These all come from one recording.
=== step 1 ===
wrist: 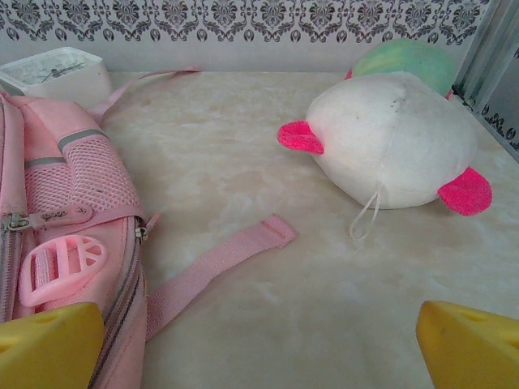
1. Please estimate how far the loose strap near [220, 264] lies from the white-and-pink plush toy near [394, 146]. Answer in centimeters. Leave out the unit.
13.6
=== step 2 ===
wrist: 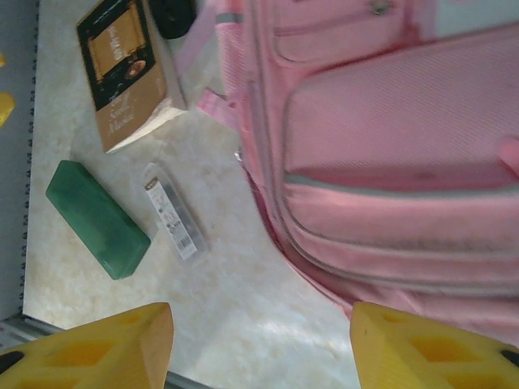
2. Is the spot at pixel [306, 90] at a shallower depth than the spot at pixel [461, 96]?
no
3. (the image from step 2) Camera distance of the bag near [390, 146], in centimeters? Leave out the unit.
24.6
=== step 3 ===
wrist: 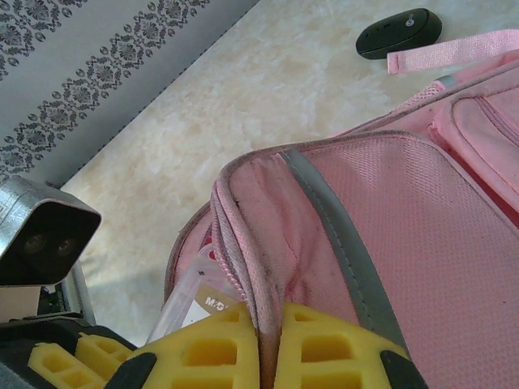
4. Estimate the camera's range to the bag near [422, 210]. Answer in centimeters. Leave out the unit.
20.7
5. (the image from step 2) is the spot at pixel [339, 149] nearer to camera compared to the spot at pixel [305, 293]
yes
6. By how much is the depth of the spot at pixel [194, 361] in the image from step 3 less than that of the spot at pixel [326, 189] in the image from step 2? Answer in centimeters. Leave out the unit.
19.6
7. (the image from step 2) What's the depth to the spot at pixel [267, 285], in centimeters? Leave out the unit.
35.4
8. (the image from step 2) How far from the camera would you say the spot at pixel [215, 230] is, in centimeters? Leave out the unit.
38.2
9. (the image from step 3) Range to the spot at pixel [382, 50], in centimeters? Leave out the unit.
38.6
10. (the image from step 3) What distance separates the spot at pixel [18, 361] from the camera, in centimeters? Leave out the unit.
11.5
